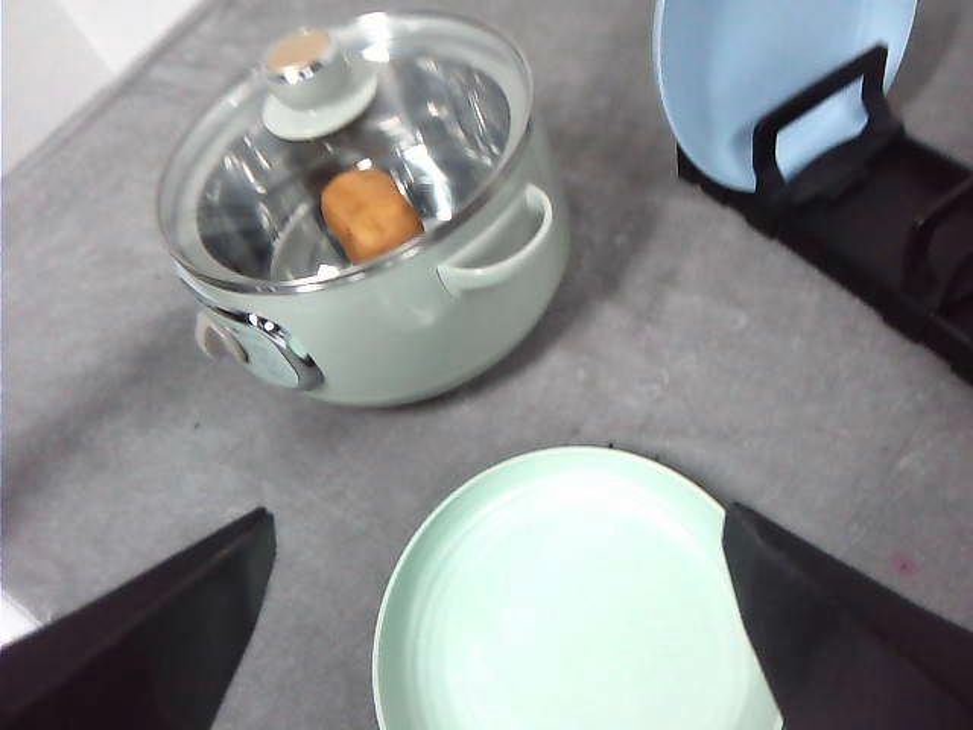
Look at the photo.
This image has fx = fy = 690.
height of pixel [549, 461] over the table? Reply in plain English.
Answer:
It's 0.9 inches up.
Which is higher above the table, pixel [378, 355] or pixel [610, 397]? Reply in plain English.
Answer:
It's pixel [378, 355].
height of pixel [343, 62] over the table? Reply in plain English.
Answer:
Its height is 7.1 inches.
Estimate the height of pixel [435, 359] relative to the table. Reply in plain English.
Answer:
Its height is 2.4 inches.
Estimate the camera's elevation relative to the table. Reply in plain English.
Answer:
The camera is at 14.7 inches.
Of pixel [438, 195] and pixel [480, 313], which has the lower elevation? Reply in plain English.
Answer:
Pixel [438, 195] is lower.
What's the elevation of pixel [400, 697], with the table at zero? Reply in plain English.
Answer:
Its height is 0.7 inches.
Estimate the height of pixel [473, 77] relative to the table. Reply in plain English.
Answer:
It's 4.7 inches up.
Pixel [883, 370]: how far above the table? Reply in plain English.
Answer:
Its height is 0.0 inches.
